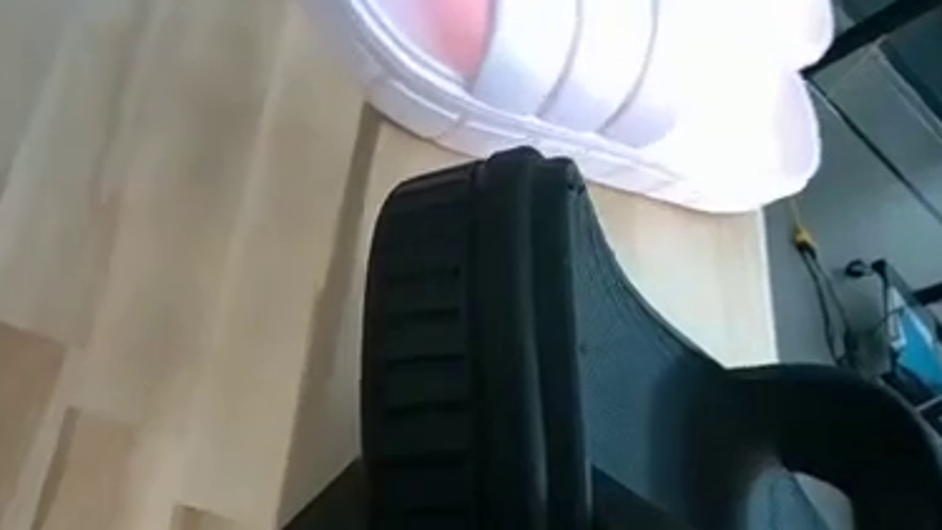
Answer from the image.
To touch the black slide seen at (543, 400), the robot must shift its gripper 4 mm right, 22 mm up and 21 mm back.
